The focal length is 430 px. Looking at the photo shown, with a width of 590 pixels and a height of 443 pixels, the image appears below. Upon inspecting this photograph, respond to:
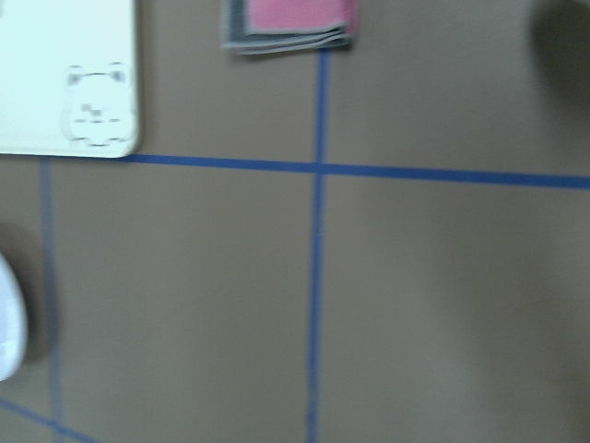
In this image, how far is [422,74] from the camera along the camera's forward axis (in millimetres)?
357

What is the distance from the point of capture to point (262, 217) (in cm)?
42.7

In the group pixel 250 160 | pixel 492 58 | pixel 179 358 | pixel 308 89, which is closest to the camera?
pixel 492 58

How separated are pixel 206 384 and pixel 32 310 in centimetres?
25.9

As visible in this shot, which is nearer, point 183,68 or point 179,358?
point 183,68

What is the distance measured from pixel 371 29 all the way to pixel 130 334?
411mm

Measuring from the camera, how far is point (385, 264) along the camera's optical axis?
0.387 metres

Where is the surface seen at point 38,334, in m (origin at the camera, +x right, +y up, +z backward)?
(-0.327, -0.146, -0.540)

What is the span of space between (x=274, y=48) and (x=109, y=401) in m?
0.445

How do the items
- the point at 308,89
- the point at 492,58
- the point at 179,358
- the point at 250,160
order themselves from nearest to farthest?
the point at 492,58, the point at 308,89, the point at 250,160, the point at 179,358

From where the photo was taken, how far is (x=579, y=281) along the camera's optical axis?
1.101 feet

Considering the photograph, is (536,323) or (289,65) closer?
(536,323)

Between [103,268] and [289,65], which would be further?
[103,268]

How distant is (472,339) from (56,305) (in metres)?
0.477

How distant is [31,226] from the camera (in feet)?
1.758

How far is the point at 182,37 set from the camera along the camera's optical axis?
0.437 meters

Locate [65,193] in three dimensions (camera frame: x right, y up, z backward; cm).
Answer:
(-27.9, 3.2, -51.6)

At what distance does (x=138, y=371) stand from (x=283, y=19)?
0.408 metres

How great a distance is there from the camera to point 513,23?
0.327 meters

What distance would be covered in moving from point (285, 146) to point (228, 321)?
0.191 metres

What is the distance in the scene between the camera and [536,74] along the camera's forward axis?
0.324 m

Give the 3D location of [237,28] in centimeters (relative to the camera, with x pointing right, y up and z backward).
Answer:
(-5.4, 17.9, -39.6)

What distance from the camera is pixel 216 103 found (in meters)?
0.430
